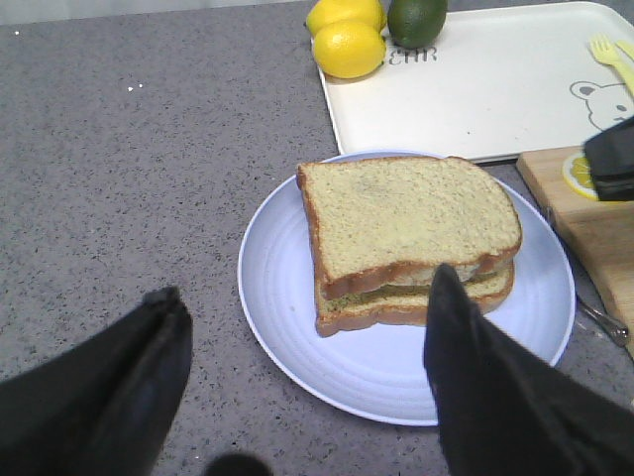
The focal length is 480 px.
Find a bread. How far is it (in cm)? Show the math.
Pixel: (390, 217)
Edge pixels: (310, 232), (513, 204)
Size in pixels = √((513 - 310)² + (232 - 204)²) = 205 px
Actual size ≈ 14.4 cm
Distance from the camera = focal length · actual size / size in pixels = 480 · 14.4 / 205 = 33.7 cm
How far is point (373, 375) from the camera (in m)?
0.305
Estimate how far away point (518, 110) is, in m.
0.488
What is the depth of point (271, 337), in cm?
30.6
